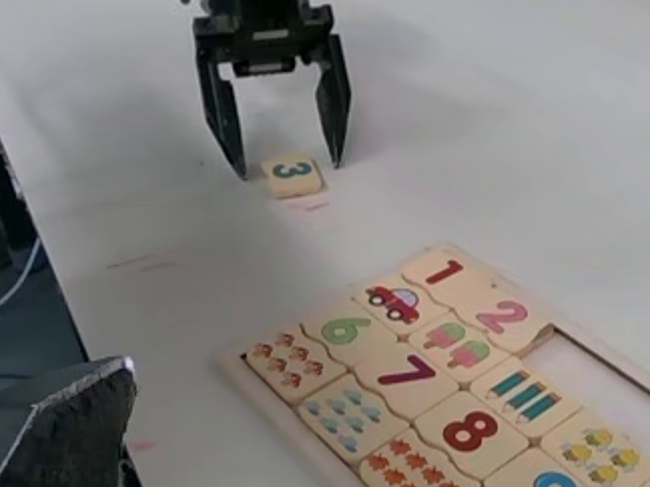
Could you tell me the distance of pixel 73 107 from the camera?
529 mm

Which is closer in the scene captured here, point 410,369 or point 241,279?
point 410,369

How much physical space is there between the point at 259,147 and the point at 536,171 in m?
0.159

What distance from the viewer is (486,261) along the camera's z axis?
372 mm

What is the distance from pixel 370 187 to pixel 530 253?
0.324ft

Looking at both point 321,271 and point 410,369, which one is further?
point 321,271

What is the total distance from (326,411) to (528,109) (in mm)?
273

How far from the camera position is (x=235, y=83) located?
0.542m

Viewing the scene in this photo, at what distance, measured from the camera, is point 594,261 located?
366mm

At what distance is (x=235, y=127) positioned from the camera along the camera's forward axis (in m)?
0.444

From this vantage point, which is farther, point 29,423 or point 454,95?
point 454,95

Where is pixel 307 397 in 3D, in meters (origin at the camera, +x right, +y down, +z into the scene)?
(-0.007, 0.061, 0.303)

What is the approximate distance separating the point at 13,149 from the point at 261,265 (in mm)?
207

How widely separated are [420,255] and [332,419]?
11.4 centimetres

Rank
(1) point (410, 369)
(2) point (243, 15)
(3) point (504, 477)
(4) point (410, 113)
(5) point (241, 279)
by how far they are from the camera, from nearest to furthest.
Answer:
(3) point (504, 477) < (1) point (410, 369) < (5) point (241, 279) < (2) point (243, 15) < (4) point (410, 113)

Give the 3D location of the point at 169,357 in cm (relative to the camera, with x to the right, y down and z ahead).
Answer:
(-6.6, 4.9, 33.0)

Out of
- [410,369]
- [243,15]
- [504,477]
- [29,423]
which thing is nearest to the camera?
[29,423]

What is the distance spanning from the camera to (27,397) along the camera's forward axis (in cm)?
7.8

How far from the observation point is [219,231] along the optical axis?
40.3 cm

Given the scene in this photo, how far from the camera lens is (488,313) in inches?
13.16

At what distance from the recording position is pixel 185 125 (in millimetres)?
500

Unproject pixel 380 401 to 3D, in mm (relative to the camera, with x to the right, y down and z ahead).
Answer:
(21, 61, 297)

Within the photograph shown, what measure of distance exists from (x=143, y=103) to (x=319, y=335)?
262 mm
